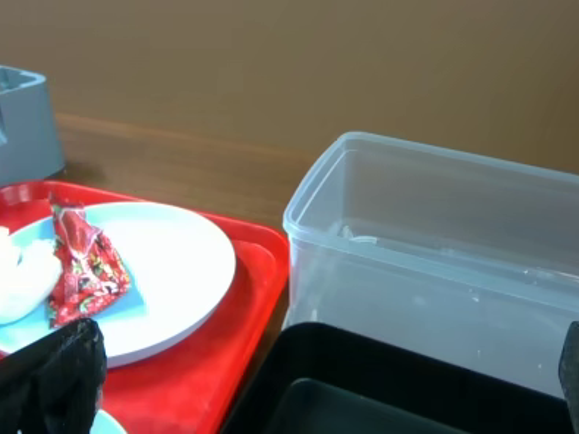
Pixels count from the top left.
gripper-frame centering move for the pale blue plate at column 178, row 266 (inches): 5.0 to the left; 6.2 down
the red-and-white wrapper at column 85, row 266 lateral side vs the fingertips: left
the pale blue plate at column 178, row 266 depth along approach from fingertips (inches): 9.5
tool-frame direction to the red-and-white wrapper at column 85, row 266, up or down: down
